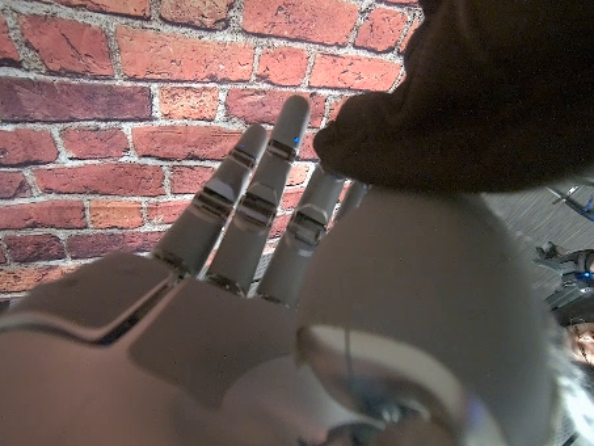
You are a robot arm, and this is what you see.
What's the distance to the point at (299, 88) from the camera position, in metres? No need to be exact. Tell me briefly.
=> Around 0.52 m.
the depth at the point at (538, 215), in metres? No need to be exact. Tell me briefly.
=> Close to 1.63 m.
how far apart the point at (133, 235) and the point at (302, 59)
(in metres) No need to be exact. Tell me briefly.
=> Roughly 0.45 m.
Roughly how far is the point at (255, 97) from the point at (299, 88) in the actual scene, in metres? No need to be exact. Tell me briefly.
=> Estimated: 0.08 m.
